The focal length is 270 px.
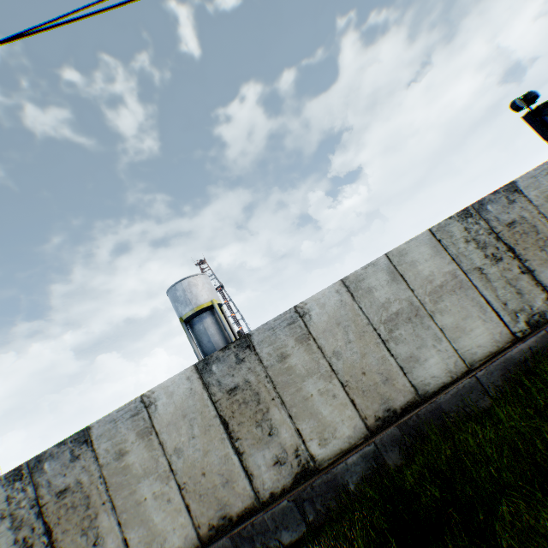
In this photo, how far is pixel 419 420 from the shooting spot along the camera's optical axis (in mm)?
5246

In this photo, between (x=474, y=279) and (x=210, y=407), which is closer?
(x=210, y=407)

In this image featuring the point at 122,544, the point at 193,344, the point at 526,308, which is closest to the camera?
the point at 122,544

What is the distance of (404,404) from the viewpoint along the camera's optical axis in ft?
17.9

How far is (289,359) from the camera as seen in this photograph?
227 inches

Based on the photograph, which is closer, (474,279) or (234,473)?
(234,473)

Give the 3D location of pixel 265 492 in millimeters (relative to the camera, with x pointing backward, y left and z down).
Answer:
(-5156, 169, 4117)

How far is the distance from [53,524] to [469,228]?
10.5 metres

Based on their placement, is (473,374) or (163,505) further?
(473,374)

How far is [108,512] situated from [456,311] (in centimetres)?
800

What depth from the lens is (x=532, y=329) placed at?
577 centimetres

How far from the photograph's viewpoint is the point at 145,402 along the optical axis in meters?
5.63

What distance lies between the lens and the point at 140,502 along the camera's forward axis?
5180 mm

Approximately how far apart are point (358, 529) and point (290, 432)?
1.99 meters

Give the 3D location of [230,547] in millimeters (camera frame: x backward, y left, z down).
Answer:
(-4922, 777, 4914)

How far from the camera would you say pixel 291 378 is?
5660 mm

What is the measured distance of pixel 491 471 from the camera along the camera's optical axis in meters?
3.50

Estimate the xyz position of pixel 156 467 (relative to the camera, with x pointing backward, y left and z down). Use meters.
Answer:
(-5.32, 2.28, 3.76)

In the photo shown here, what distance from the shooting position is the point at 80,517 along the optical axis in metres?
5.14

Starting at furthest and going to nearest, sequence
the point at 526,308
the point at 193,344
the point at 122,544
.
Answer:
the point at 193,344 → the point at 526,308 → the point at 122,544

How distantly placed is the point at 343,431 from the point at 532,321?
4615 millimetres

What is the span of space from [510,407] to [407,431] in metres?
1.76

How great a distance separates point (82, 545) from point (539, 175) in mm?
12556
